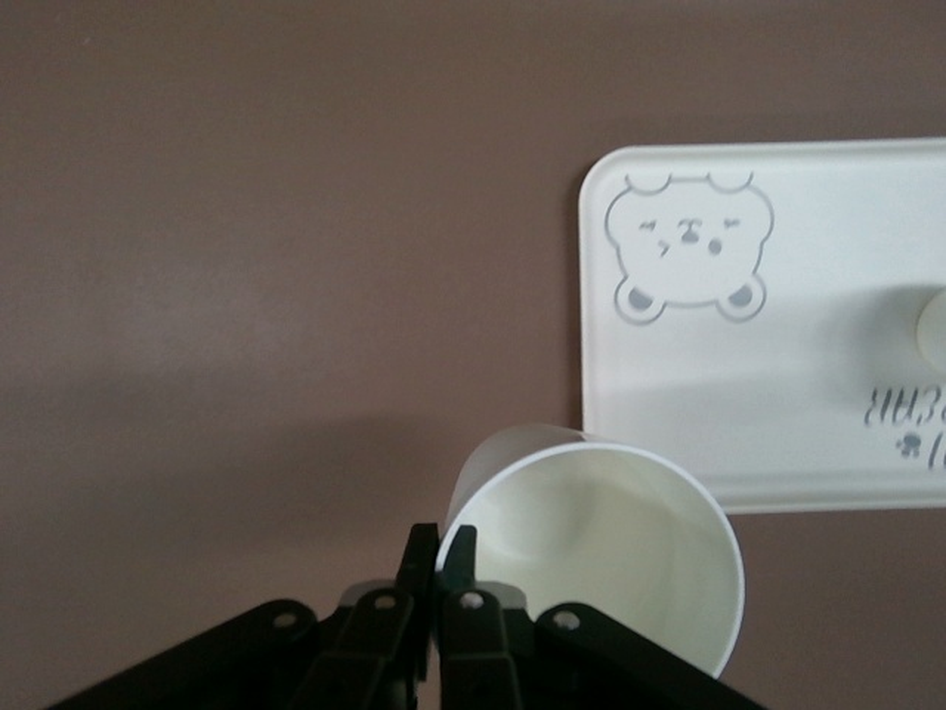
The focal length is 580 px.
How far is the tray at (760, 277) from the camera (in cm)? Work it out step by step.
Actual size ≈ 22.4 cm
Opposite edges: (761, 144), (769, 510)
Apparent size = √((769 − 761)² + (510 − 144)²) = 366 px
Distance from the camera = focal length × actual size ÷ apparent size = 580 × 22.4 ÷ 366 = 35.5 cm
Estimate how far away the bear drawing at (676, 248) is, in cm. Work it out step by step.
Actual size ≈ 8.9 cm
Opposite edges: (617, 250), (762, 247)
Apparent size = √((762 − 617)² + (250 − 247)²) = 145 px
Distance from the camera = focal length × actual size ÷ apparent size = 580 × 8.9 ÷ 145 = 35.6 cm
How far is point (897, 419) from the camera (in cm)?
35.6
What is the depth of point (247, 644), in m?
0.103
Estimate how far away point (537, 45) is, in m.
0.343
